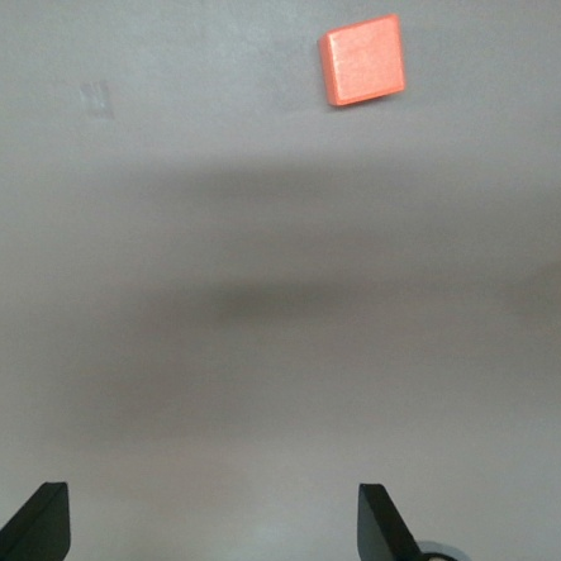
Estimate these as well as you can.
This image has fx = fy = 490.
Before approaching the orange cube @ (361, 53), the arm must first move 91 millimeters to the right and 224 millimeters up.
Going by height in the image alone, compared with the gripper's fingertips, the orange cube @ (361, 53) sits higher.
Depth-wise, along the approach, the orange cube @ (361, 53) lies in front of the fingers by 196 millimeters.
